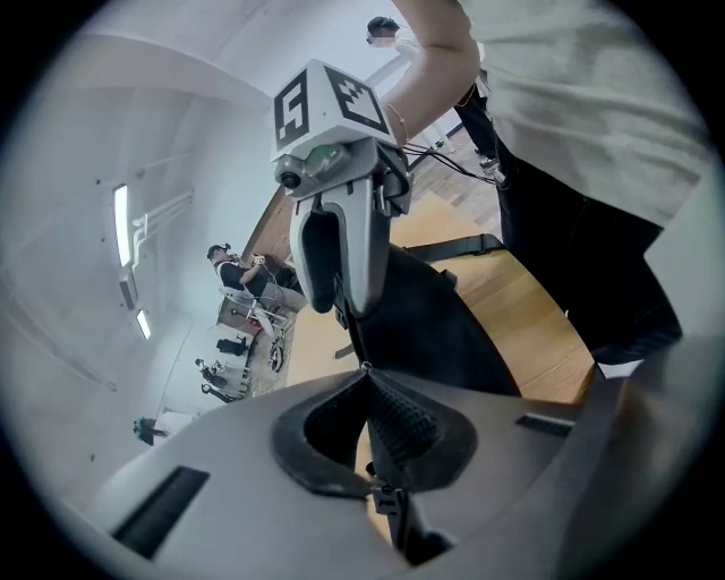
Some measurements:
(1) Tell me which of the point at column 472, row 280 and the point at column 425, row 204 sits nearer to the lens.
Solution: the point at column 472, row 280
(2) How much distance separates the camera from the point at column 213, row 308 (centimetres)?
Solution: 372.6cm
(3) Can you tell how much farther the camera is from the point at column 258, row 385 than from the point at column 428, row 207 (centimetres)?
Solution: 251.3cm
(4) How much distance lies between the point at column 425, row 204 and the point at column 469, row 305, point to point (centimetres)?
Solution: 35.8cm
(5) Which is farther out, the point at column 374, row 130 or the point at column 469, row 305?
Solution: the point at column 469, row 305
